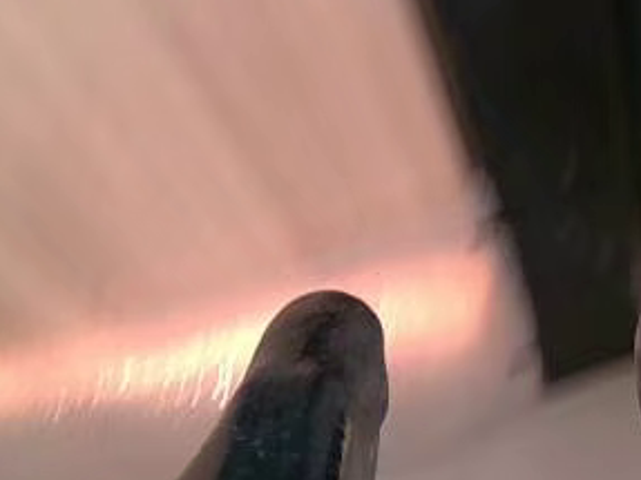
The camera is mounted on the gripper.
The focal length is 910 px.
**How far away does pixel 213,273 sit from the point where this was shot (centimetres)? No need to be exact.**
65

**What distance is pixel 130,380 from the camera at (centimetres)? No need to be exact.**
71

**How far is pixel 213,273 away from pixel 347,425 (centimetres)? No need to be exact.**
58

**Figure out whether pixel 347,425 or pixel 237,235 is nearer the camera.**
pixel 347,425

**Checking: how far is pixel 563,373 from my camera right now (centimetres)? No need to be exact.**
83

